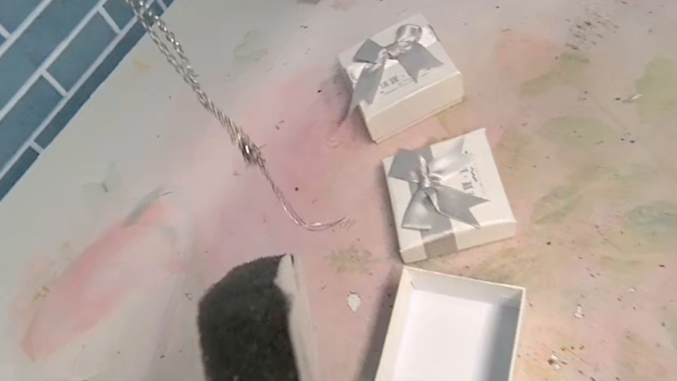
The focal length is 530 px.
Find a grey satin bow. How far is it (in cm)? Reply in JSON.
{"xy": [437, 205], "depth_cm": 34.4}
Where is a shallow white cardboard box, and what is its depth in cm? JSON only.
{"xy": [406, 103], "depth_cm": 38.8}
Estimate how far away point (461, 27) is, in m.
0.438
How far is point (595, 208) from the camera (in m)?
0.332
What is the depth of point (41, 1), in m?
0.546
